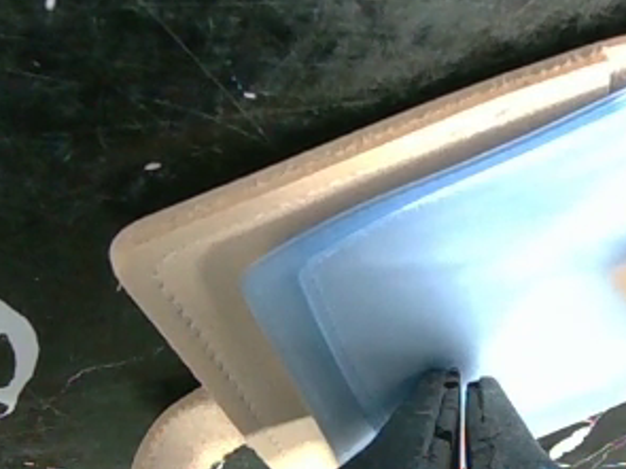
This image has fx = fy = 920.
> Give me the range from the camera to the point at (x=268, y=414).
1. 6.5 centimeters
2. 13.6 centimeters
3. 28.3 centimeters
2. 13.6 centimeters
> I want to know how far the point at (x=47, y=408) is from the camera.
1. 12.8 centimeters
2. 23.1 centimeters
1. 12.8 centimeters
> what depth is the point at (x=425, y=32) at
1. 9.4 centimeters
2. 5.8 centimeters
1. 9.4 centimeters
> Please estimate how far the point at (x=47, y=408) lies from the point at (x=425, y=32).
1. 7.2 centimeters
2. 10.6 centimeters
1. 7.2 centimeters
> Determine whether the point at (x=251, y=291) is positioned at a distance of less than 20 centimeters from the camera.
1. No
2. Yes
2. Yes
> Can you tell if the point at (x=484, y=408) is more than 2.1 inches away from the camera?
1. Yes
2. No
1. Yes
